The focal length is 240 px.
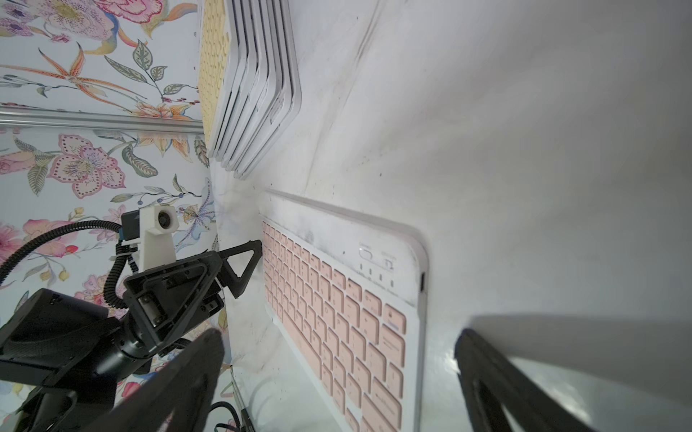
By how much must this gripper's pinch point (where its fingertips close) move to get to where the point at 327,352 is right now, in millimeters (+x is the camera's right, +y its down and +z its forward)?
(-9, 51, 86)

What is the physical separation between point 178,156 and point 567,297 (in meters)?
0.937

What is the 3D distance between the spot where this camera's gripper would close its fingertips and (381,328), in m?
0.043

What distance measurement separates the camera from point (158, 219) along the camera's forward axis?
26.8 centimetres

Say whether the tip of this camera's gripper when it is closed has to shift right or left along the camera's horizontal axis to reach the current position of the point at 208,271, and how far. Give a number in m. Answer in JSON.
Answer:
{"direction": "left", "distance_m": 0.117}

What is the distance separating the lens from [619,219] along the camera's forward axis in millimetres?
60

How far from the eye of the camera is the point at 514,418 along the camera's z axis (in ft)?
0.219

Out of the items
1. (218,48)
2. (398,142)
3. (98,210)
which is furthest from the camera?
(98,210)

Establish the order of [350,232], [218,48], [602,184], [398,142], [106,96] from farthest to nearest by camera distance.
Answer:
[106,96], [218,48], [350,232], [398,142], [602,184]

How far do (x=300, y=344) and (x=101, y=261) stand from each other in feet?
2.436

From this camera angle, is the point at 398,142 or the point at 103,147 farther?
the point at 103,147

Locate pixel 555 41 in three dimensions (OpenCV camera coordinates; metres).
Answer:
(0.060, -0.043, 0.067)

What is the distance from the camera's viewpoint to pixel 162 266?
21.4 cm

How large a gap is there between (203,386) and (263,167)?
0.241m

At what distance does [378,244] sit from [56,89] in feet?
2.773

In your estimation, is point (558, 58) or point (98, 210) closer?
point (558, 58)

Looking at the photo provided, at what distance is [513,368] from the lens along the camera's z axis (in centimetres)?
7.2

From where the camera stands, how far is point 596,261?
0.064 m

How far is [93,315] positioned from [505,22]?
0.382 metres

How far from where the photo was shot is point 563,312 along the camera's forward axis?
7.0cm

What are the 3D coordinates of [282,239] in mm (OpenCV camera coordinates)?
(-59, 31, 254)

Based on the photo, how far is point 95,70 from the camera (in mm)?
529

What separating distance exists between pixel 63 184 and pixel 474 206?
0.949m

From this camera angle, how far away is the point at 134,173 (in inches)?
28.18

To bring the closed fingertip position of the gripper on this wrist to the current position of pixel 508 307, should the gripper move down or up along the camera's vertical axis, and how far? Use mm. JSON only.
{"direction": "up", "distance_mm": 19}

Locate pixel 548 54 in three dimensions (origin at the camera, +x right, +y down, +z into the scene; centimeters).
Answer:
(5.9, -4.0, 6.8)
